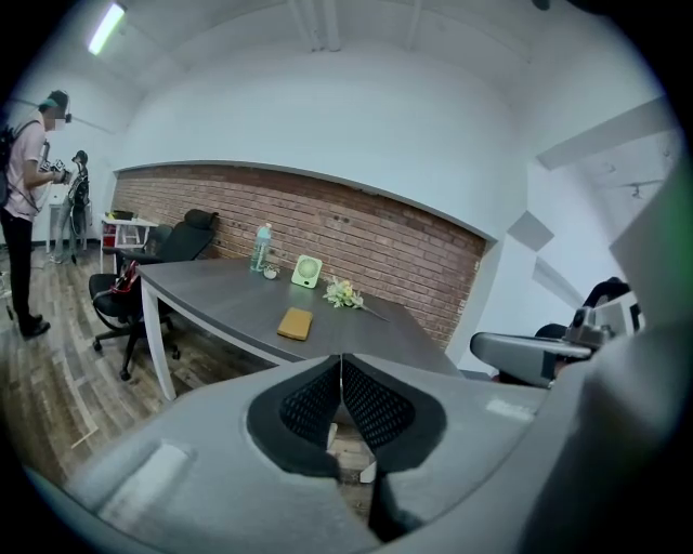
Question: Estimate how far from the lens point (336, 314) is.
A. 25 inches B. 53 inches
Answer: A. 25 inches

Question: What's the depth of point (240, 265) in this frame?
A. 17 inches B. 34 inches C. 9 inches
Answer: B. 34 inches

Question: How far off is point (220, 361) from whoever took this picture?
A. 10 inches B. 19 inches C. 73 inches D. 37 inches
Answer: D. 37 inches

